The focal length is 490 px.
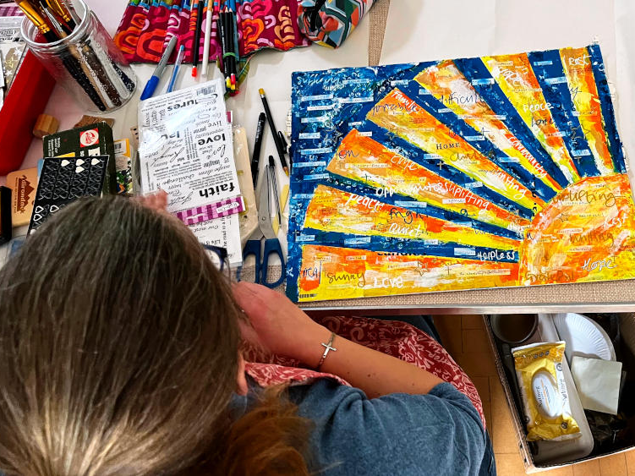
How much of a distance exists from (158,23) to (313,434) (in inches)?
31.9

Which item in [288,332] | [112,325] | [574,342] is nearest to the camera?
[112,325]

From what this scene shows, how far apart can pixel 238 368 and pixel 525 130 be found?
0.58 m

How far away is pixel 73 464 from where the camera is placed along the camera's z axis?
14.9 inches

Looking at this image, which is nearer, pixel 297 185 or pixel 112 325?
pixel 112 325

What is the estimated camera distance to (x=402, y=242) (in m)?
0.75

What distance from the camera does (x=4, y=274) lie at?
1.44 feet

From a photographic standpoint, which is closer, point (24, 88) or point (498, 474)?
point (24, 88)

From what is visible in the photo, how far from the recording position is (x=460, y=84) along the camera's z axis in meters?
0.82

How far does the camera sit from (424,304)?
2.36ft

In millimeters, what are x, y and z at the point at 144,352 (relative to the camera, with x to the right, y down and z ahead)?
(-137, 90, 395)

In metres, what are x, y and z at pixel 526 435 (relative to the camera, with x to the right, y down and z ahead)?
(0.46, 0.43, 1.07)

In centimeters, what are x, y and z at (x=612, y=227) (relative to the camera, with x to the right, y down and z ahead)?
(43, -2, 71)

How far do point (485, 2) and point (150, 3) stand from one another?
630mm

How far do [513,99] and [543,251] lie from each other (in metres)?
0.26

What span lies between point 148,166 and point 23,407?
52 cm

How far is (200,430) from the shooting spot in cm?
42

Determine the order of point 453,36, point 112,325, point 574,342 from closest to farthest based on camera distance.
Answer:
point 112,325
point 453,36
point 574,342

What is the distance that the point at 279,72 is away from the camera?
2.96 feet

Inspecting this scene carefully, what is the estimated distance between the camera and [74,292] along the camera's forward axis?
402 mm

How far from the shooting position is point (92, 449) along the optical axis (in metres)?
0.38

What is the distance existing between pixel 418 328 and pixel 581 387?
1.50 feet

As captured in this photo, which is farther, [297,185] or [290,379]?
[297,185]
